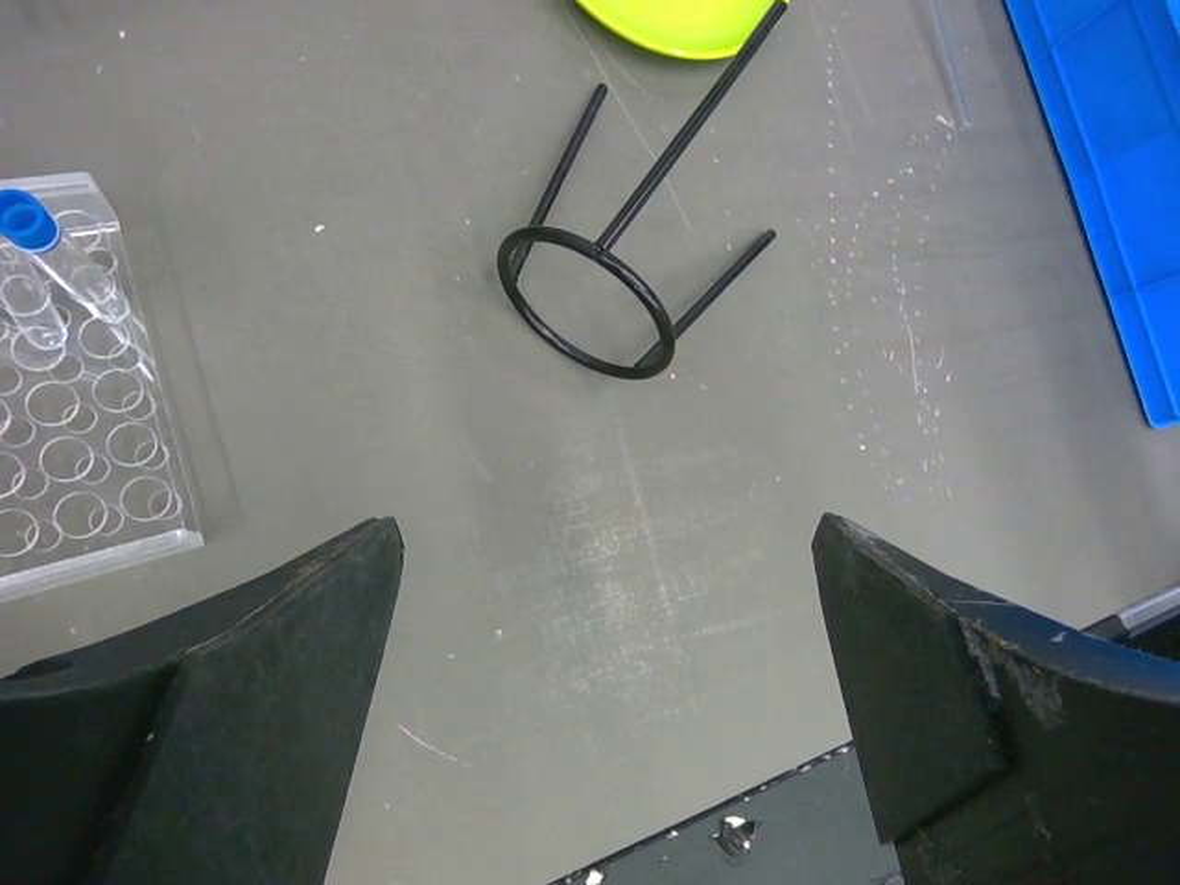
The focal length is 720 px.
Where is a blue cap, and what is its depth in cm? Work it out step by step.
Pixel: (26, 222)
Edges: (30, 194), (30, 251)
Apparent span = 251 - 194 = 57 px
Physical span ≈ 1.5 cm
Distance = focal length * physical span / apparent span = 720 * 1.5 / 57 = 18.9 cm
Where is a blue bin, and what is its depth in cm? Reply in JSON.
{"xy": [1103, 56], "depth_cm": 42.8}
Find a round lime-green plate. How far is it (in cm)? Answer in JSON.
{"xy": [683, 28], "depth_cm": 37.1}
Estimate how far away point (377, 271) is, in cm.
30.6
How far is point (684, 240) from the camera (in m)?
0.360
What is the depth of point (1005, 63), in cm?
46.6
